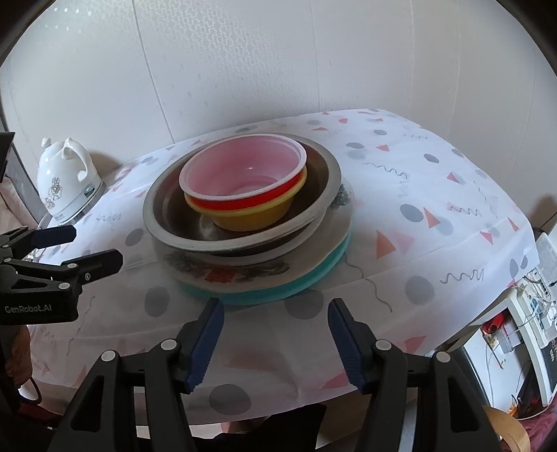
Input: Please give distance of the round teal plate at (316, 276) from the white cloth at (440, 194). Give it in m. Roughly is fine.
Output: ~0.20 m
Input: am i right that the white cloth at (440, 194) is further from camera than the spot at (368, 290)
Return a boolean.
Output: true
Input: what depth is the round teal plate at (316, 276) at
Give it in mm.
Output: The round teal plate at (316, 276) sits about 138 mm away.
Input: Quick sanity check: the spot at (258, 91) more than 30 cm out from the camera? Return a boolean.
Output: true
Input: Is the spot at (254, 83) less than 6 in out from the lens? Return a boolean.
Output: false
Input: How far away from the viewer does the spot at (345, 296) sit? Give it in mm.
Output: Roughly 143 mm from the viewpoint.
